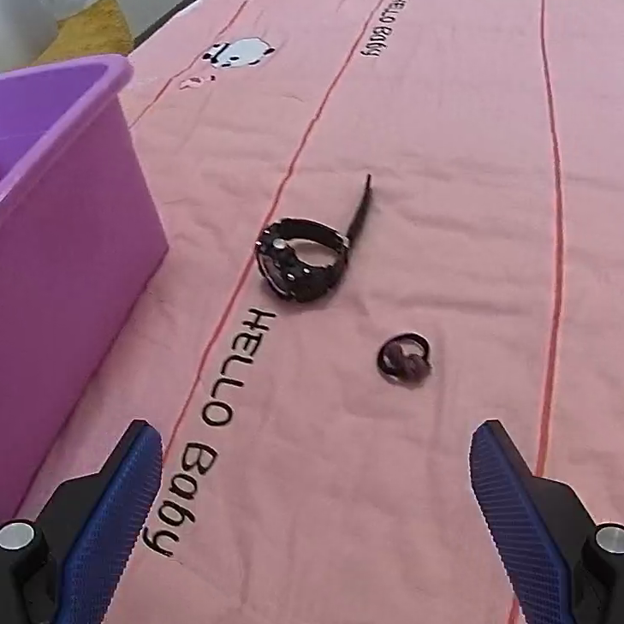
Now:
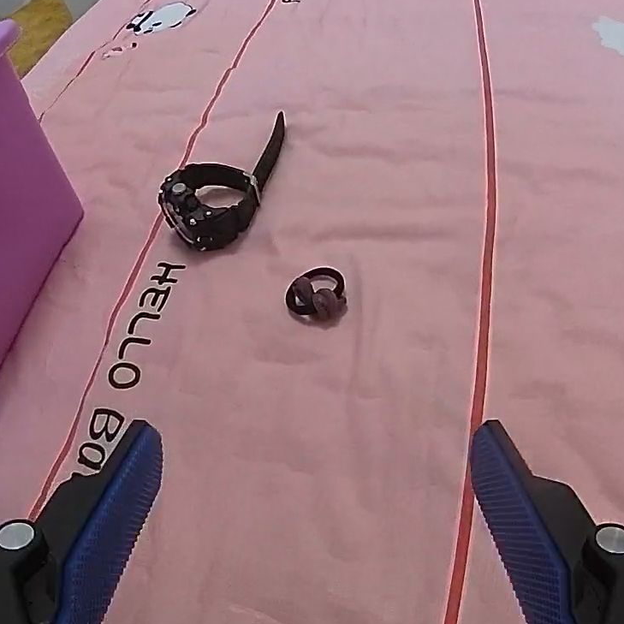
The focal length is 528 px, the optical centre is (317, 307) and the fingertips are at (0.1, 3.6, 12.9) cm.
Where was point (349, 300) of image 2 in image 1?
[434, 366]
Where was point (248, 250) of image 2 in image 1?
[338, 307]
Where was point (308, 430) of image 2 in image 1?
[392, 479]
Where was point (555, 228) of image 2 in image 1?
[614, 314]
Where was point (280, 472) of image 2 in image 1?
[365, 514]
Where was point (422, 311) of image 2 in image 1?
[497, 381]
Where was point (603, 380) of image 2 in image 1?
out of view
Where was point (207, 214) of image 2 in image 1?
[305, 271]
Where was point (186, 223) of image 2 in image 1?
[283, 277]
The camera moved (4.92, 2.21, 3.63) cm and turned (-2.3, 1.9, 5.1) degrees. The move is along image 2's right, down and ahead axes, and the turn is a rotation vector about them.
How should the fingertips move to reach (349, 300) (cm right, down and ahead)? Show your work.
In image 1: (434, 366)
Lens distortion: small
Corrected for the turn = (434, 366) rotated by (2.3, -1.9, -5.1) degrees = (419, 335)
Parallax in x = 419 - 349 = 70 px
Pixels from centre = 419 - 317 = 102 px
Depth = (focal length · move right - pixels from centre · move ahead) / parallax = (528 · 4.92 - 102 · 3.63) / 70 = (2597.76 - 370.26) / 70 = 2227.5 / 70 = 31.8 cm
Right of the camera = (x - centre x) · depth / focal length = (349 - 317) · 31.8 / 528 = 1.9 cm
Down from the camera = (y - centre y) · depth / focal length = (300 - 307) · 31.8 / 528 = -0.4 cm
From the fingertips = (right, down, depth) - fingertips = (1.9, -0.4, 31.8) - (0.1, 3.6, 12.9) = (1.8, -4.0, 18.9) cm
If I closed now, would that point be between the fingertips? no
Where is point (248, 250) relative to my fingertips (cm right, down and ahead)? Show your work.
In image 1: (338, 307)
Lens distortion: small
Corrected for the turn = (338, 307) rotated by (2.3, -1.9, -5.1) degrees = (319, 285)
Parallax in x = 319 - 248 = 71 px
Pixels from centre = 319 - 317 = 2 px
Depth = (focal length · move right - pixels from centre · move ahead) / parallax = (528 · 4.92 - 2 · 3.63) / 71 = (2597.76 - 7.26) / 71 = 2590.5 / 71 = 36.5 cm
Right of the camera = (x - centre x) · depth / focal length = (248 - 317) · 36.5 / 528 = -4.8 cm
Down from the camera = (y - centre y) · depth / focal length = (250 - 307) · 36.5 / 528 = -3.9 cm
From the fingertips = (right, down, depth) - fingertips = (-4.8, -3.9, 36.5) - (0.1, 3.6, 12.9) = (-4.9, -7.5, 23.6) cm
If I closed now, would that point be between the fingertips? no
